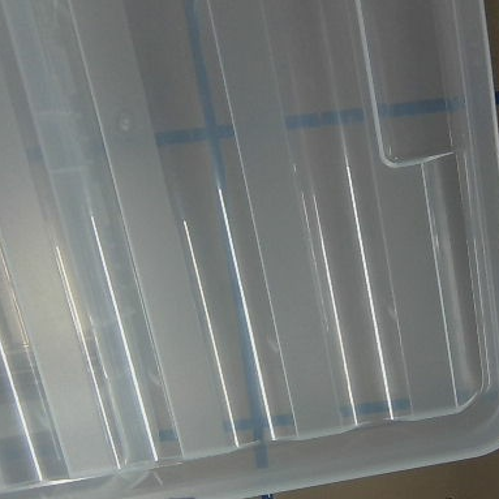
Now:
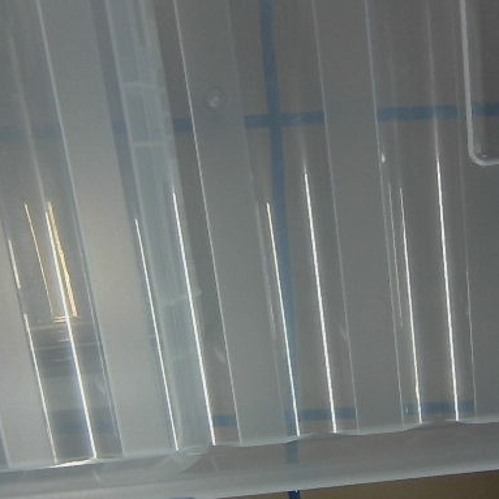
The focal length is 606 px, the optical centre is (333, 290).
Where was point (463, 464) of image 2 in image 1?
[405, 460]
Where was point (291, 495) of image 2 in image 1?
out of view
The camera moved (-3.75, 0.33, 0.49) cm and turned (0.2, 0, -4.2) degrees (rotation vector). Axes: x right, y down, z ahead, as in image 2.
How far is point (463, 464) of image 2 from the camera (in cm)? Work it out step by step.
In image 1: (405, 460)
Lens distortion: small
Without the rotation = (405, 460) rotated by (-0.2, 0, 4.2) degrees = (392, 467)
Disparity in x = 392 - 463 = -71 px
Pixels from centre = 392 - 333 = 59 px
Depth = (focal length · move right - pixels from centre · move ahead) / disparity = (606 · (-3.75) - 59 · 0.49) / (-71) = (-2272.5 - 28.91) / (-71) = -2301.41 / (-71) = 32.4 cm
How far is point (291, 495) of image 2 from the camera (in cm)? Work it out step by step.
In image 1: out of view, so can't triangulate
Estimated depth ≈ 52.6 cm
